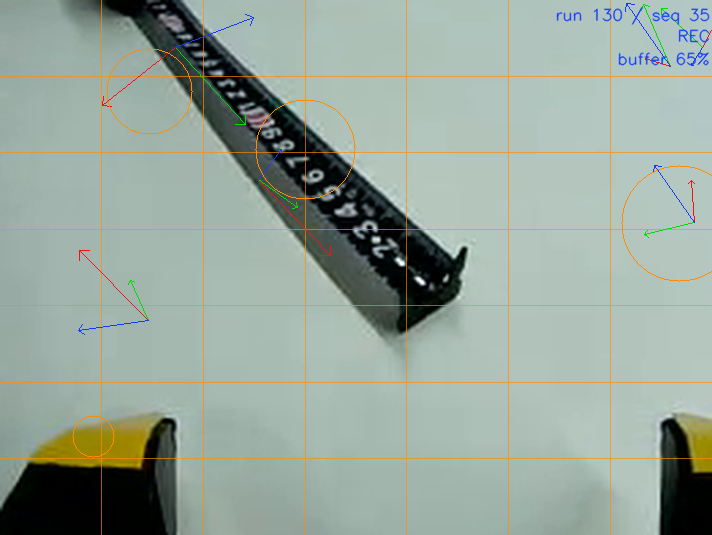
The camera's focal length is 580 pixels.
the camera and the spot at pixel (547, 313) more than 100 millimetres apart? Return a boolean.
true

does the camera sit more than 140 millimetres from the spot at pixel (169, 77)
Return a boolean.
true

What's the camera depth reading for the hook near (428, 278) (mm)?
That's 170 millimetres.

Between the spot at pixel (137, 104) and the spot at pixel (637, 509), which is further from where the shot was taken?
The spot at pixel (137, 104) is more distant.

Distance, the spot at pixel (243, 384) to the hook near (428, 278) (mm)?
Roughly 63 millimetres in a straight line.

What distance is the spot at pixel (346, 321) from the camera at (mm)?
It's 180 millimetres away.

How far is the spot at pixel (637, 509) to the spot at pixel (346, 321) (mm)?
Approximately 105 millimetres.

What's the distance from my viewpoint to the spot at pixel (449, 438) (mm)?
Close to 158 millimetres.

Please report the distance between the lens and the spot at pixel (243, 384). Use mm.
Roughly 168 millimetres from the viewpoint.

